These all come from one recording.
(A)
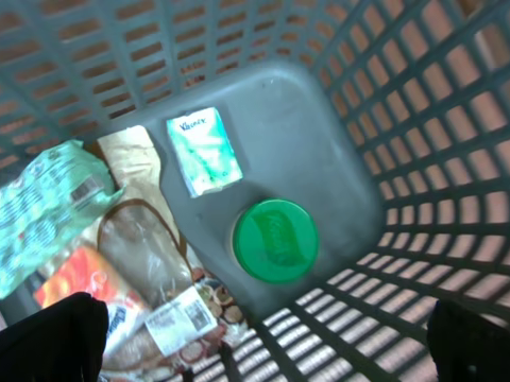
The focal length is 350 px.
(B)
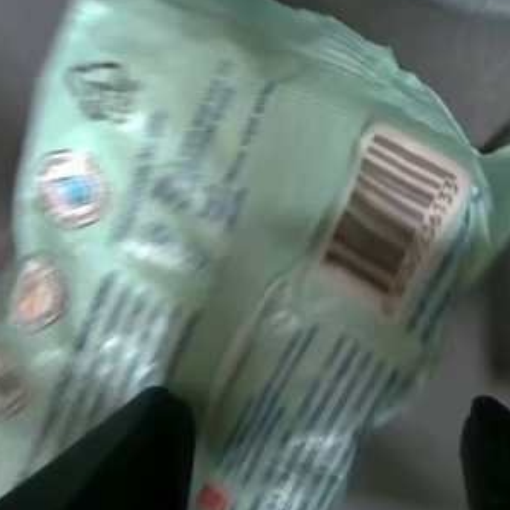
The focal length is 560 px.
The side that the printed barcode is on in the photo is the right.
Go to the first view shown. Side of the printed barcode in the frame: left.
